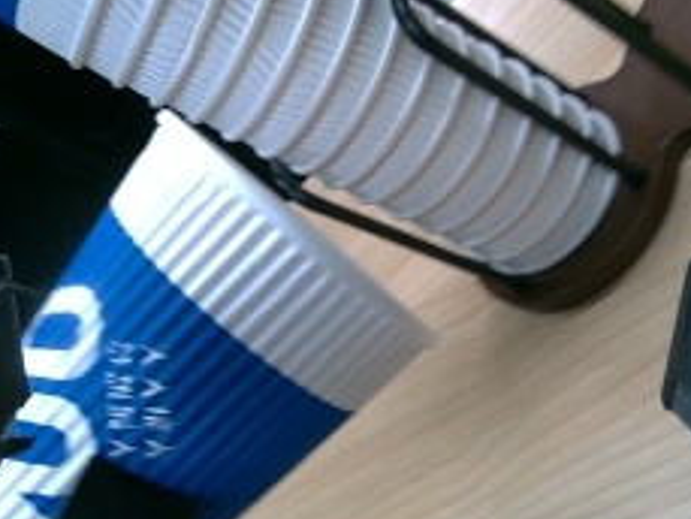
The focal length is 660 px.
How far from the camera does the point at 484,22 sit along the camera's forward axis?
1.464ft

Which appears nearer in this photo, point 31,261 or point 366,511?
point 366,511

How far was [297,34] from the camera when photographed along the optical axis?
8.26 inches

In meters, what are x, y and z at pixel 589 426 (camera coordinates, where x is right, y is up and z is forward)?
(0.089, -0.061, 0.251)

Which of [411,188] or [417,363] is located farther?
[417,363]

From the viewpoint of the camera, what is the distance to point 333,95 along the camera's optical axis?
22.2cm

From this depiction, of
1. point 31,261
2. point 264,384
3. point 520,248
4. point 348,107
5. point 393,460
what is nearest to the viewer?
point 264,384

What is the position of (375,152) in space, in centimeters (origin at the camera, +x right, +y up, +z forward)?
(1.0, 3.9, 23.7)

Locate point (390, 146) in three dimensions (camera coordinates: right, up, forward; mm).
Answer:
(16, 40, 235)

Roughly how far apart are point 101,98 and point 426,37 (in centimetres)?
134.5

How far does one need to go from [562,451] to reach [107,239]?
198mm

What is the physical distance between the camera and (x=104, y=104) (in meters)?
1.40

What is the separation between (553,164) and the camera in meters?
0.25

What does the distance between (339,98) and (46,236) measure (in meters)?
1.24

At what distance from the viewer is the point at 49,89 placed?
1363mm

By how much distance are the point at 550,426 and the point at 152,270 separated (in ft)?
0.65

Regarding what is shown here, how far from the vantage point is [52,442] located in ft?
0.40

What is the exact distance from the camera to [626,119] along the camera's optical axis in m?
0.28

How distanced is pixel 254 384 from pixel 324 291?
22 millimetres

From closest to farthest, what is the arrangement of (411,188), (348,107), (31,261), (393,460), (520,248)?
(348,107)
(411,188)
(520,248)
(393,460)
(31,261)

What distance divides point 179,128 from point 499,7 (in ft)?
1.20

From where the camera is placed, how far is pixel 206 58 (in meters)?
0.21
